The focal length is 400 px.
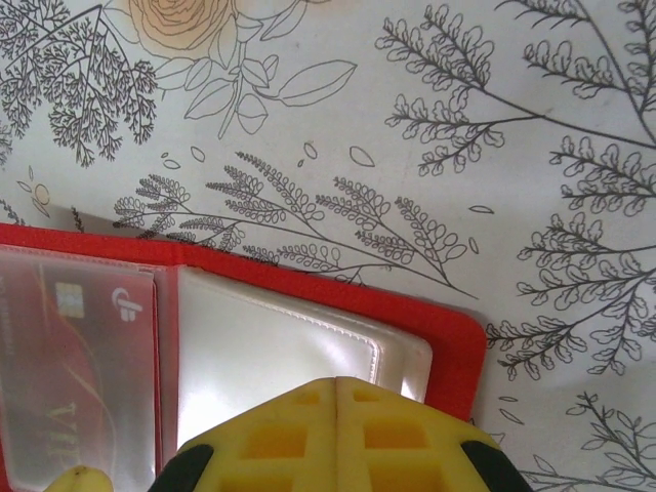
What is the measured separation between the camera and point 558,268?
8.2 centimetres

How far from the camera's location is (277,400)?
7.9 centimetres

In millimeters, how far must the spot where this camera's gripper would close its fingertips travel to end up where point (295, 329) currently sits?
19

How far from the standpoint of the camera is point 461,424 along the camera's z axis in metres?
0.068

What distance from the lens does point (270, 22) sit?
0.313 ft

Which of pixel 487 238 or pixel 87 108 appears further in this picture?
pixel 87 108

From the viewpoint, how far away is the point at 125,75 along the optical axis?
0.379 ft

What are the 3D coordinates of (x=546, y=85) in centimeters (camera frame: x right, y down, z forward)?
(4.2, -3.1, 7.7)

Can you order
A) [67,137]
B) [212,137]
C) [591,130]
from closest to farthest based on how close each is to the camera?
[591,130] → [212,137] → [67,137]

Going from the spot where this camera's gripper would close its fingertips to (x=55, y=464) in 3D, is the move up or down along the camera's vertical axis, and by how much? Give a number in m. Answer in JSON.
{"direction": "down", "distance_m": 0.041}

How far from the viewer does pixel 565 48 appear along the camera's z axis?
0.244 feet

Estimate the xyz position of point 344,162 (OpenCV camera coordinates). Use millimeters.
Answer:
(3, -20, 95)

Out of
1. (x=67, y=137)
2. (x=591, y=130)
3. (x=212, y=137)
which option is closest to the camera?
(x=591, y=130)

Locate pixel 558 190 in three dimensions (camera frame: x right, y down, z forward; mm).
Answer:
(45, -11, 80)

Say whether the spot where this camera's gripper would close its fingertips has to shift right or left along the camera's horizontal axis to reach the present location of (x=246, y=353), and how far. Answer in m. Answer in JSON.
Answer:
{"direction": "left", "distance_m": 0.024}

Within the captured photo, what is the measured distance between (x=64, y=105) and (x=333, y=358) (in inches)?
4.62

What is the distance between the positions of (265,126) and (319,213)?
26 mm

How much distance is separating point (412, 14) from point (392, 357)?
74mm

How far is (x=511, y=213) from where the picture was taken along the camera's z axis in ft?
0.274

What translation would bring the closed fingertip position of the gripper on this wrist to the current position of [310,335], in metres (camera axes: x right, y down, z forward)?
(-0.006, -0.014, 0.005)

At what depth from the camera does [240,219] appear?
11.0 centimetres

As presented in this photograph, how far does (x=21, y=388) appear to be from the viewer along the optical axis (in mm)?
131

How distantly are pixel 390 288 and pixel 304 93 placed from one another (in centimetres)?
5.1

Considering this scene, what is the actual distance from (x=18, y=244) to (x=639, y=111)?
0.159 metres

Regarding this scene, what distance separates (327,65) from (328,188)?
0.028 meters

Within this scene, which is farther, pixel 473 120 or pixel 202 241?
pixel 202 241

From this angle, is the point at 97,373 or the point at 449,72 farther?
the point at 97,373
